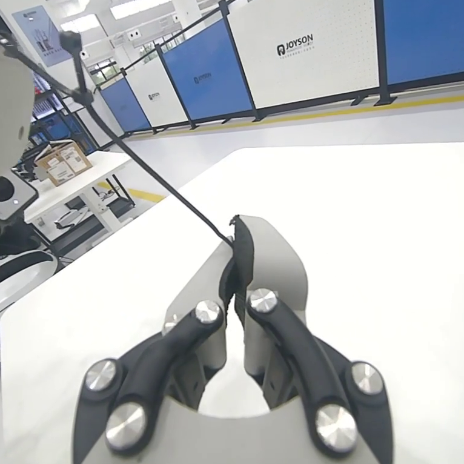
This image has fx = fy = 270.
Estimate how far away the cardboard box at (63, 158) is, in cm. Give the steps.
Actual size ~ 22.8 cm
Opposite edges: (45, 171), (80, 148)
Apparent size = sqrt((80 - 45)**2 + (171 - 148)**2) = 42 px
Distance = focal length * actual size / apparent size = 270 * 22.8 / 42 = 146.6 cm
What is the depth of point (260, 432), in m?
0.057
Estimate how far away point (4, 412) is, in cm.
29.2
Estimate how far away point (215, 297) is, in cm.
9.2
